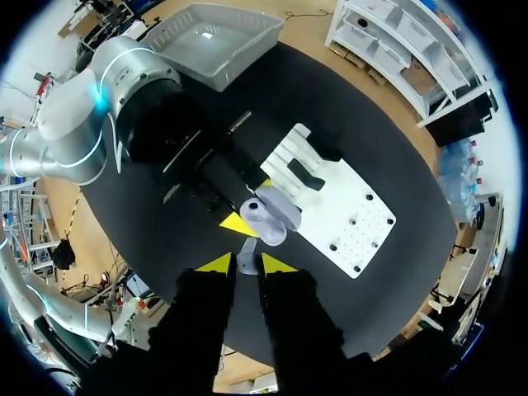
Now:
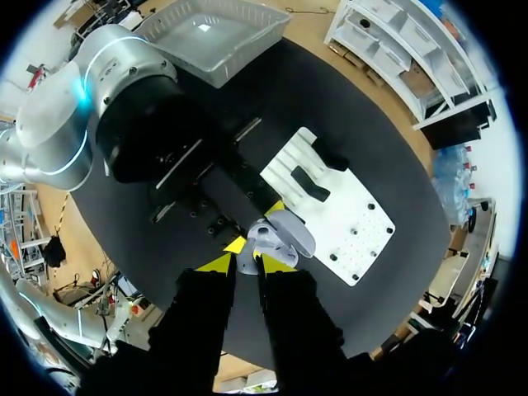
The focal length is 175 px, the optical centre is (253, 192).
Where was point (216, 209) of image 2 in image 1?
[213, 189]
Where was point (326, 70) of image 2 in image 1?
[320, 70]
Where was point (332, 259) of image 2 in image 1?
[331, 249]
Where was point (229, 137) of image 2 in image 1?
[224, 128]
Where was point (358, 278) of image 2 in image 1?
[360, 270]
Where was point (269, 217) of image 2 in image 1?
[258, 193]
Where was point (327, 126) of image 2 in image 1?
[323, 122]
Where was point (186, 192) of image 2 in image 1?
[188, 174]
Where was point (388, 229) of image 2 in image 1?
[388, 220]
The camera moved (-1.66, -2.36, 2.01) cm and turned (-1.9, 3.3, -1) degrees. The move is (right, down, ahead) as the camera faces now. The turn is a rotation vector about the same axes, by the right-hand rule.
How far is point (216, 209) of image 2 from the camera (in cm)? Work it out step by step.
In image 1: (213, 189)
Lens distortion: small
Without the rotation = (213, 189) rotated by (1.9, -3.3, 1) degrees = (202, 182)
Parallax in y = 182 - 209 = -27 px
Pixels from centre = 182 - 192 = -10 px
Depth = (focal length * move down - pixels from centre * move ahead) / parallax = (175 * (-2.36) - (-10) * 2.01) / (-27) = (-413 - (-20.1)) / (-27) = -392.9 / (-27) = 14.6 cm
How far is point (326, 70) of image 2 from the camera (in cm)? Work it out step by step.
In image 1: (320, 70)
Lens distortion: too large to triangulate
Depth ~ 28.8 cm
